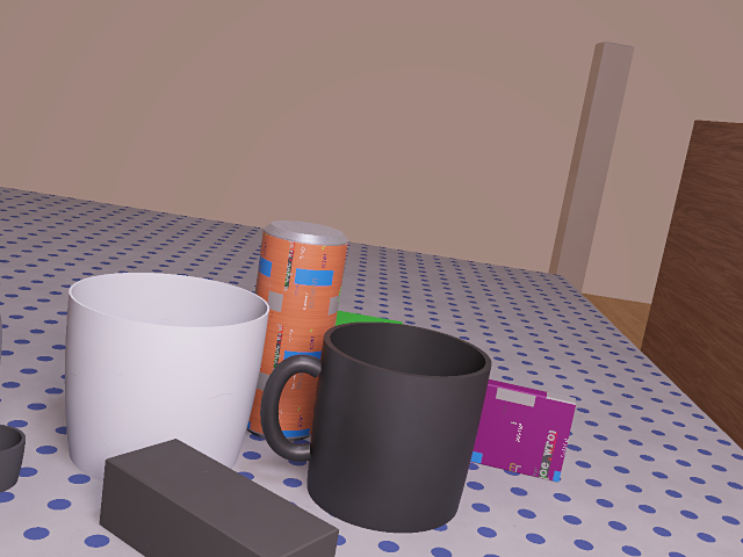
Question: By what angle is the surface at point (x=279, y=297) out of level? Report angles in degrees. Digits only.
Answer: 90

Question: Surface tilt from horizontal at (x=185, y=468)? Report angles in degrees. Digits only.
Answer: 0

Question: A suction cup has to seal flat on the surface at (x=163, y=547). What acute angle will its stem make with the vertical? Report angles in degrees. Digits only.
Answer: 90

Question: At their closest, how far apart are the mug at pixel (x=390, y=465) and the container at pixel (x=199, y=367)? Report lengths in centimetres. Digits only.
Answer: 1.0

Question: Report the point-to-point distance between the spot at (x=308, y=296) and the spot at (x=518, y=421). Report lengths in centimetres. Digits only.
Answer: 15.7

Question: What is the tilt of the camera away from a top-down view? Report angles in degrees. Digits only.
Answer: 78

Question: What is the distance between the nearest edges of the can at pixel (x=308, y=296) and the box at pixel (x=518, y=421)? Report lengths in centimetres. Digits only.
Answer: 7.9

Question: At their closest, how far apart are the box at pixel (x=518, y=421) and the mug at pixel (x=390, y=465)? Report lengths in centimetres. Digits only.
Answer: 2.6

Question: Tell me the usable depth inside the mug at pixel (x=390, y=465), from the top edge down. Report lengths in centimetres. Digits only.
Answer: 8.6

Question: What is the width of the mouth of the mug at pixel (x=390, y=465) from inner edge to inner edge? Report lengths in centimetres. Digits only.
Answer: 8.8

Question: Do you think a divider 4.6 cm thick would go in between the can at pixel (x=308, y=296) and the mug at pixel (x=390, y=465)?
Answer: no

